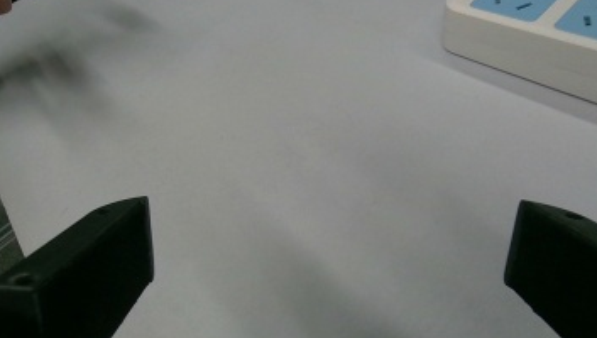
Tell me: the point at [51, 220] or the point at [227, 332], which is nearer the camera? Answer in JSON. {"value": "point at [227, 332]"}
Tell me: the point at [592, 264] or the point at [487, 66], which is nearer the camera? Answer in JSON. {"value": "point at [592, 264]"}
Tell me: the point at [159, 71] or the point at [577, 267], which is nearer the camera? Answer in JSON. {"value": "point at [577, 267]"}
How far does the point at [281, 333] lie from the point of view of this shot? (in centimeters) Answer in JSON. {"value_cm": 15.2}
